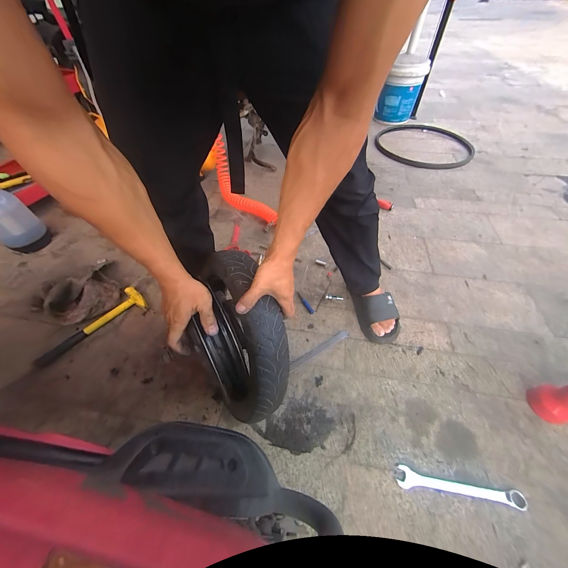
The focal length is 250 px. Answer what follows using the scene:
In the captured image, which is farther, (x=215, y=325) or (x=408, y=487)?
(x=408, y=487)

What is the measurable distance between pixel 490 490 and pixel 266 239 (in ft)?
2.99

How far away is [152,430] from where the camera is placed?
31.1 centimetres

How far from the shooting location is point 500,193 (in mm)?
1098

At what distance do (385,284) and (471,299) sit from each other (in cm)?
26.5

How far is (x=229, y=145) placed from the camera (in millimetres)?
469

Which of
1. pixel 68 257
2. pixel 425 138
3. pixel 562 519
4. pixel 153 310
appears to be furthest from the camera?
pixel 425 138

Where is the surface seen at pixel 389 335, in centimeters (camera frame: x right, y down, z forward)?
(30.0, 14.7, 70.2)

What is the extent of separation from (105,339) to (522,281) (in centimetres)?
135.1

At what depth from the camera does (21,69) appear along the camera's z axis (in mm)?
185

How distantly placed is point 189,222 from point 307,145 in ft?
1.05

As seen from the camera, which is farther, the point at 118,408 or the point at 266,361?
the point at 118,408

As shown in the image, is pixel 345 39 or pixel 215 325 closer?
pixel 345 39

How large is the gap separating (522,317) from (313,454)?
75.6 centimetres

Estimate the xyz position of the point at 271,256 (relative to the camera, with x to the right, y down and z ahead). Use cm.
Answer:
(-1.9, -4.2, 37.7)

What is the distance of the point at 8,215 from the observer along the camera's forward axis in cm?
88.7

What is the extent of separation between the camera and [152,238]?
0.34 metres

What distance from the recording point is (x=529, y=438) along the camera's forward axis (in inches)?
22.10

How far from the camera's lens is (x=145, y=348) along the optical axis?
71.4 centimetres

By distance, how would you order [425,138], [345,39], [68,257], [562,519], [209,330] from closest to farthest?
1. [345,39]
2. [209,330]
3. [562,519]
4. [68,257]
5. [425,138]

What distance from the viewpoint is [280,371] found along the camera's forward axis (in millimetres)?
408

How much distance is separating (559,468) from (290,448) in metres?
0.58

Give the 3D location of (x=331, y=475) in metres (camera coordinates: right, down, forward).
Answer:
(0.103, 0.410, 0.528)
